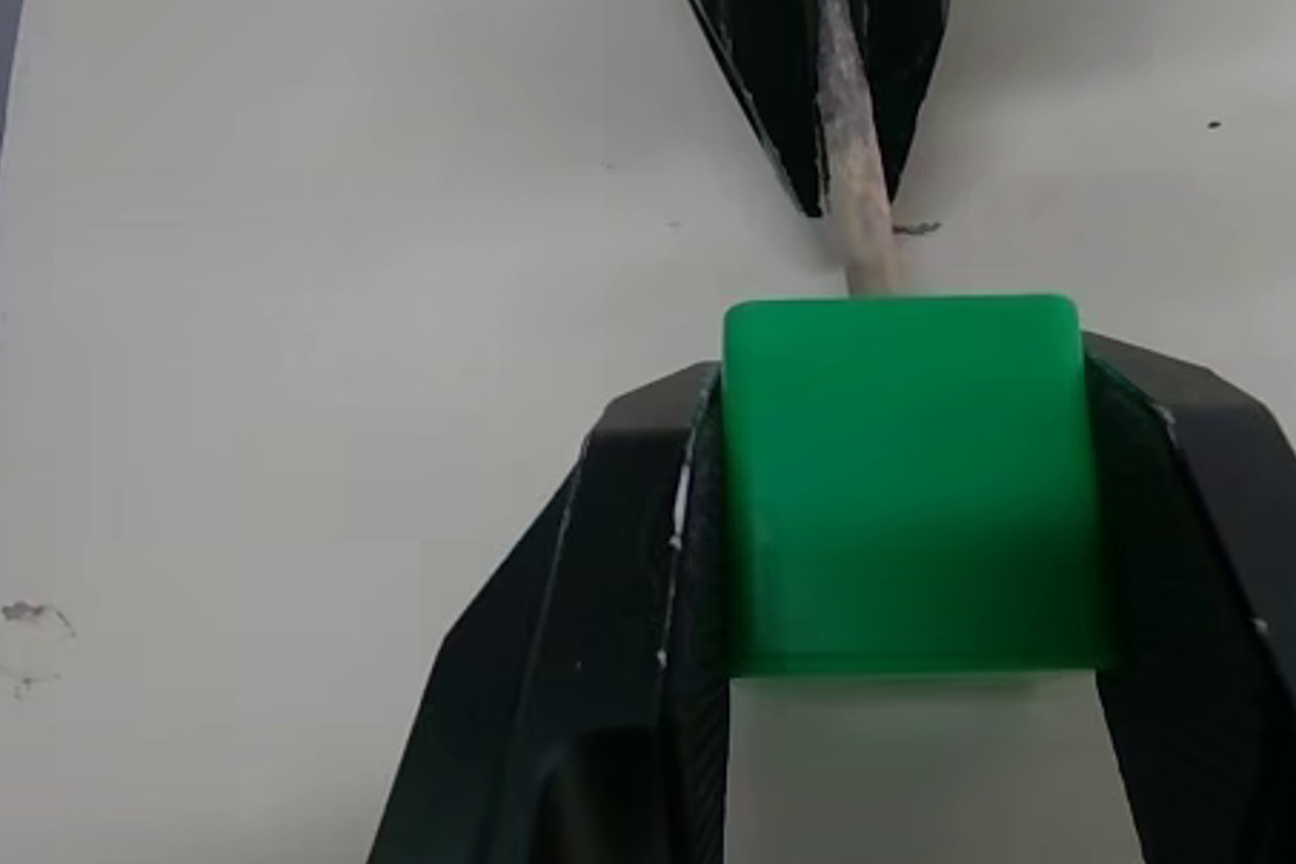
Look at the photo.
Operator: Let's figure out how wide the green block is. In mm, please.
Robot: 26
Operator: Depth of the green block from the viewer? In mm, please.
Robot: 81
